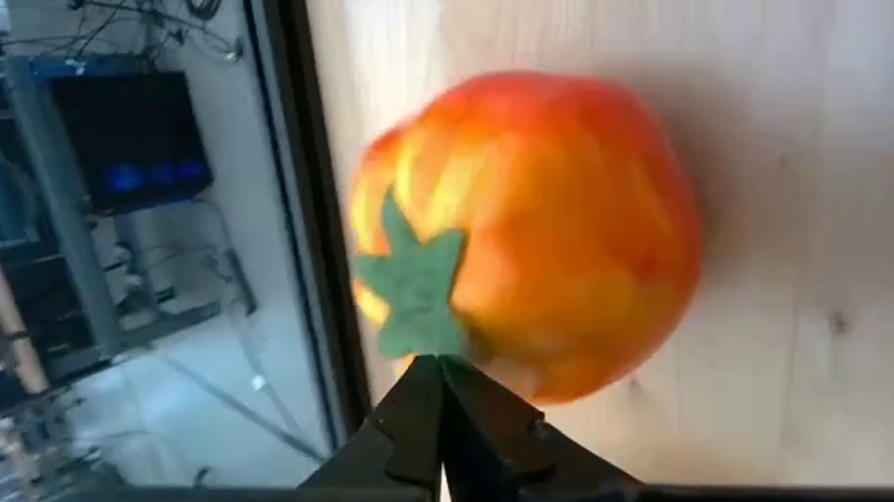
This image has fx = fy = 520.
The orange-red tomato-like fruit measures seven centimetres across.
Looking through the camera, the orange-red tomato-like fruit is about ten centimetres away.
